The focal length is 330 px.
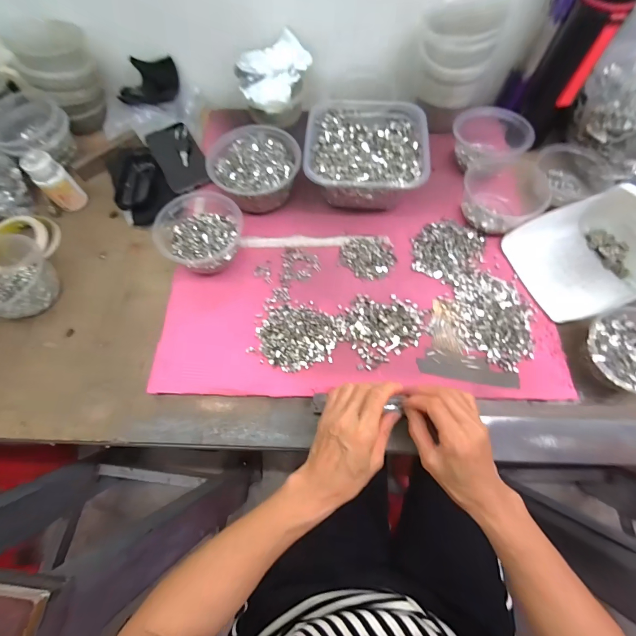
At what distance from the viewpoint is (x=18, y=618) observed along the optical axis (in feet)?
1.175

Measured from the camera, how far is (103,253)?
19.88 inches

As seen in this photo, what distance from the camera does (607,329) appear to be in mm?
408

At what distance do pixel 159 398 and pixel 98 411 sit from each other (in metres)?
0.073

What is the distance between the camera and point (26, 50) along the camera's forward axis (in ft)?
1.604

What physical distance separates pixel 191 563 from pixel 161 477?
25.42 inches

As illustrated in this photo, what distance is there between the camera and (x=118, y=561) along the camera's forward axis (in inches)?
19.49

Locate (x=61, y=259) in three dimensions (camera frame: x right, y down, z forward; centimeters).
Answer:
(-38.6, -8.9, 49.4)

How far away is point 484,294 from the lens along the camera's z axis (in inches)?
17.71

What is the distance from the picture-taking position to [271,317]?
0.441 meters

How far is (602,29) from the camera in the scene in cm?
41.5

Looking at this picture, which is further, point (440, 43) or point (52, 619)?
point (440, 43)

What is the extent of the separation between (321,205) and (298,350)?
0.803ft

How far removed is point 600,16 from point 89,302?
76.4cm

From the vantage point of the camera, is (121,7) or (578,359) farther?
(121,7)

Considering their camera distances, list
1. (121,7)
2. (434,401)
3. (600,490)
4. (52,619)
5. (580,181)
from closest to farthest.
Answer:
(434,401) → (52,619) → (580,181) → (121,7) → (600,490)

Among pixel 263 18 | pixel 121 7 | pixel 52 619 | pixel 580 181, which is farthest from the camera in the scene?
pixel 263 18

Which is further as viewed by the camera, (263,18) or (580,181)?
(263,18)

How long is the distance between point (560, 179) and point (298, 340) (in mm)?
497

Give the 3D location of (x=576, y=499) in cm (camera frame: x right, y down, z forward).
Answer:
(76.2, 53.6, 96.9)

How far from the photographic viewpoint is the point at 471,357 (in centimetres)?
42.0

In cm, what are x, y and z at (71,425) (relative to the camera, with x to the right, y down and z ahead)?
(-29.7, 13.0, 39.5)

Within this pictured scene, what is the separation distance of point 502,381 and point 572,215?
28.0 centimetres
